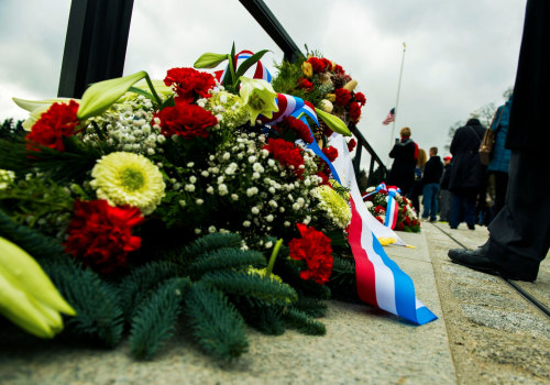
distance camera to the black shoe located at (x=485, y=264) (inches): 62.6
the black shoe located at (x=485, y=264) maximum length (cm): 28.3
